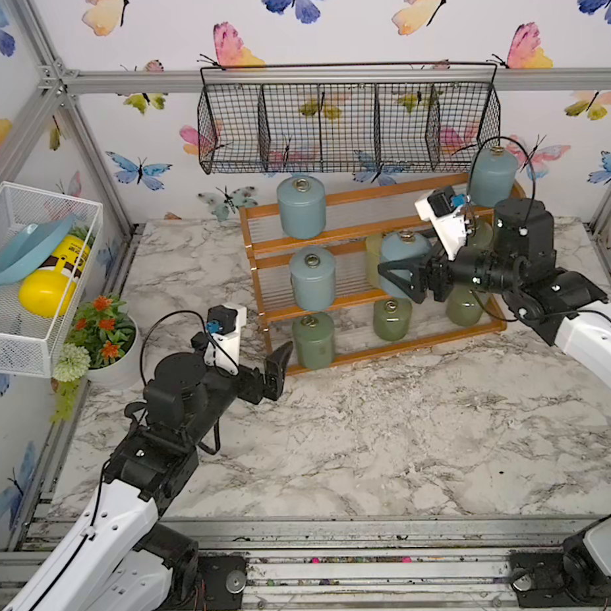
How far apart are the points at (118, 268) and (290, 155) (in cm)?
51.0
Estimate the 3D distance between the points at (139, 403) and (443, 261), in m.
0.408
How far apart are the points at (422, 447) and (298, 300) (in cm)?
34.7
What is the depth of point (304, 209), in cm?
77.2
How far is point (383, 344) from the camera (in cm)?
101.7
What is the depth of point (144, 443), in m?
0.579
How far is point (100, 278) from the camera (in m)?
1.191
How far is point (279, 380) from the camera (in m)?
0.686
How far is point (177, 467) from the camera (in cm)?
56.3
